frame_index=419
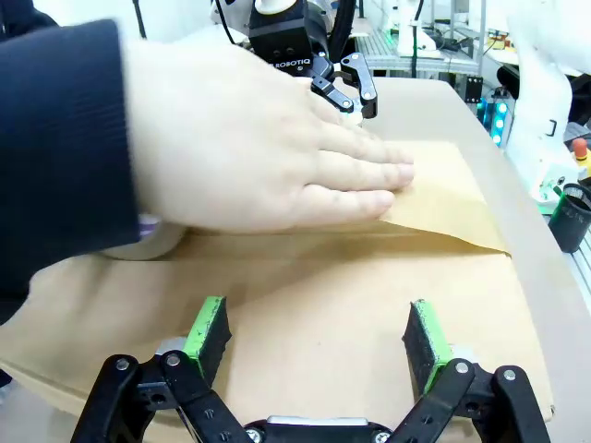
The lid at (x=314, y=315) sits 16.1 cm from the camera.
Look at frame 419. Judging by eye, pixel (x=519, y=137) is 52.6 cm from the camera.
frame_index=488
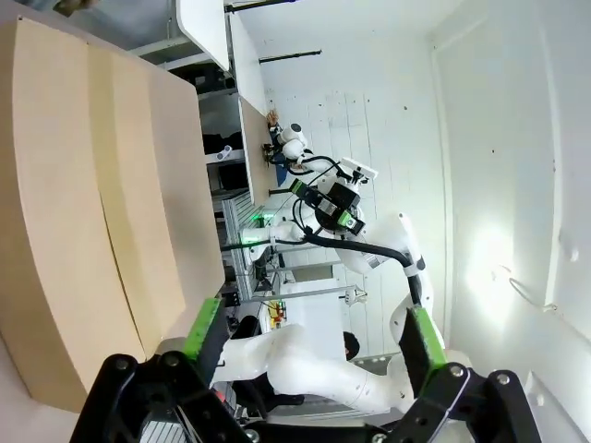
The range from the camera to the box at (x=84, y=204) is 26.9 cm.
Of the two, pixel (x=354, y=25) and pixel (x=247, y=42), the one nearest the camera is pixel (x=247, y=42).
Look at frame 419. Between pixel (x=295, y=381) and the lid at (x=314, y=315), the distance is 3.6 cm.
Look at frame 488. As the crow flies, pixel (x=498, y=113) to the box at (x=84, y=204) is 288.0 cm.
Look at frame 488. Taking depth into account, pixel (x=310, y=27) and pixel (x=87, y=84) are 282.3 cm apart.
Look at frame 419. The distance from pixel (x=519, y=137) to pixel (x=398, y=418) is 61.5 cm.
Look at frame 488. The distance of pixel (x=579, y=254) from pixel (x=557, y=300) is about 42.7 cm.
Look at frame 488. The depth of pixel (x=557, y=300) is 184.2 cm.
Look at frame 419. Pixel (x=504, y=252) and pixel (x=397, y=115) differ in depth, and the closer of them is pixel (x=504, y=252).
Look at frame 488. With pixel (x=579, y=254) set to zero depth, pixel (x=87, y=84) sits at -133.3 cm.
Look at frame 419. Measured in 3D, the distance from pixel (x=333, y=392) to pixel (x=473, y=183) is 18.7 cm.
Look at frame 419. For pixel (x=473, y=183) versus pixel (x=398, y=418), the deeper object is pixel (x=473, y=183).
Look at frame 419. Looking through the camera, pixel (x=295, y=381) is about 13.5 cm away.
